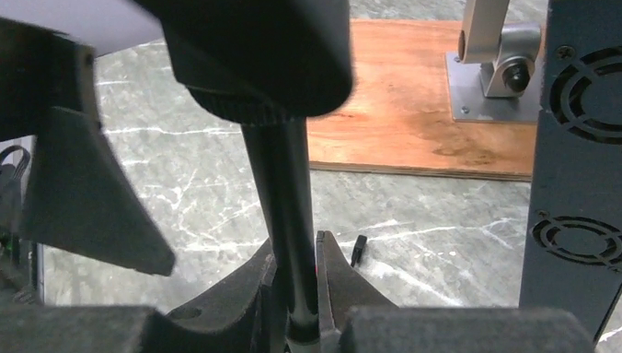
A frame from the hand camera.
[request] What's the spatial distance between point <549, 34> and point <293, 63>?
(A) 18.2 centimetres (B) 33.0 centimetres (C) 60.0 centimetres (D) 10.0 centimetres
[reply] D
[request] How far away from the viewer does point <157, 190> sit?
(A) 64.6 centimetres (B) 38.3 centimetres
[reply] B
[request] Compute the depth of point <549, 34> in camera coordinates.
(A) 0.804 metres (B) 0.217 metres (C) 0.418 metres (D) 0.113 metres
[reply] D
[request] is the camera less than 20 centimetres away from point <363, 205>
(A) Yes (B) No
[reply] B
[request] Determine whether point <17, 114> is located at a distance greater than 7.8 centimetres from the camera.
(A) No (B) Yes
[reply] B
